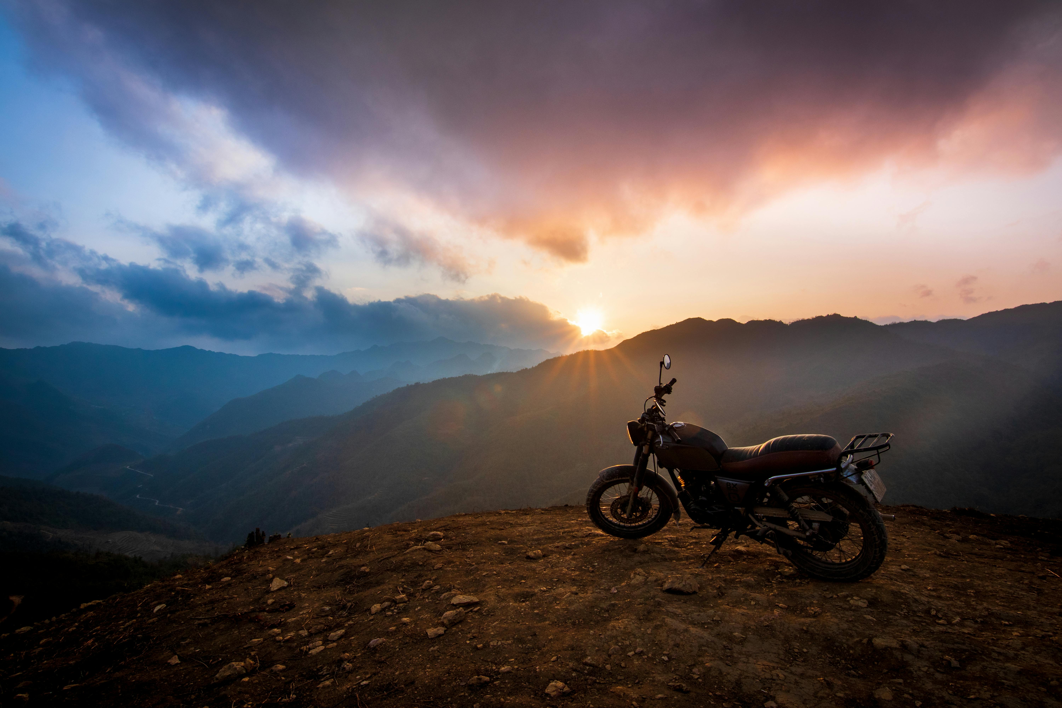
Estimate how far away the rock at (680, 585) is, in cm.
402.0
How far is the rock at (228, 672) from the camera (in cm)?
334.8
